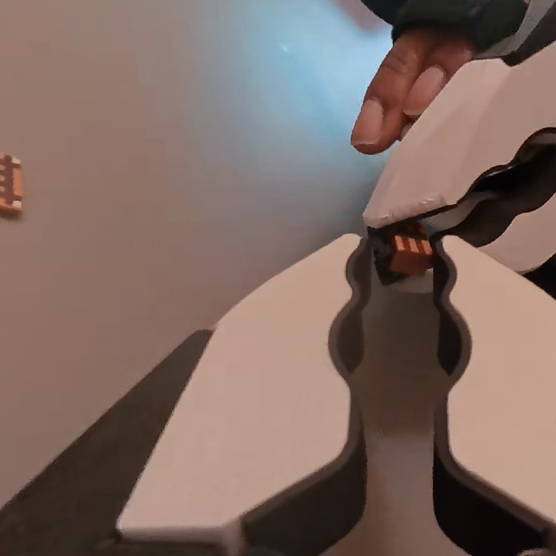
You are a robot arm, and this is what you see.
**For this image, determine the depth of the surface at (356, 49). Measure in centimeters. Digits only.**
35.7

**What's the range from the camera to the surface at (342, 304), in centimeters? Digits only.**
10.0

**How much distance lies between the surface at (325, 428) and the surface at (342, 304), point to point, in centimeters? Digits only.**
3.0

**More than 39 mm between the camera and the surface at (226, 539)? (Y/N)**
Y

